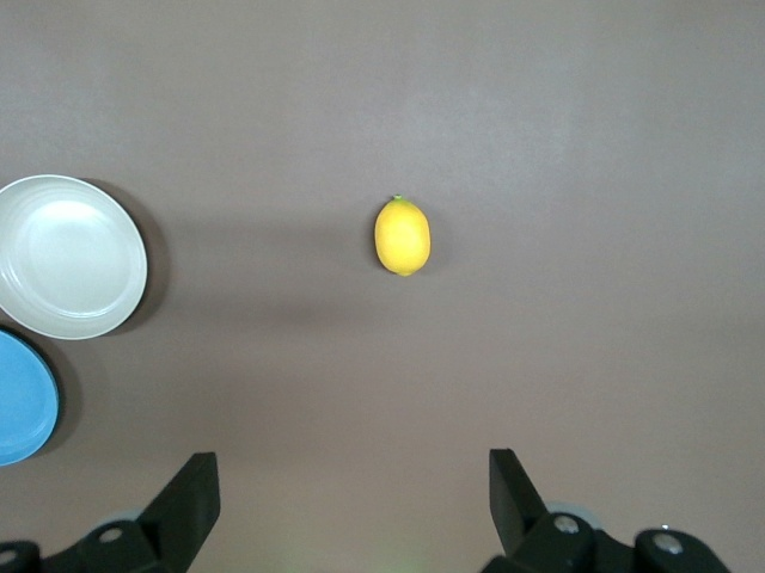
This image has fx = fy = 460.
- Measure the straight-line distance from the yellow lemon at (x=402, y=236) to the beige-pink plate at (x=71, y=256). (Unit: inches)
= 15.6
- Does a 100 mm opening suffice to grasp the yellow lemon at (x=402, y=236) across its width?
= yes
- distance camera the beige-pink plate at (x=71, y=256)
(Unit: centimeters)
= 54.8
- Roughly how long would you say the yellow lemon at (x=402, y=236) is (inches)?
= 3.6
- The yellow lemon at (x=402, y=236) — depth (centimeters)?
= 51.1
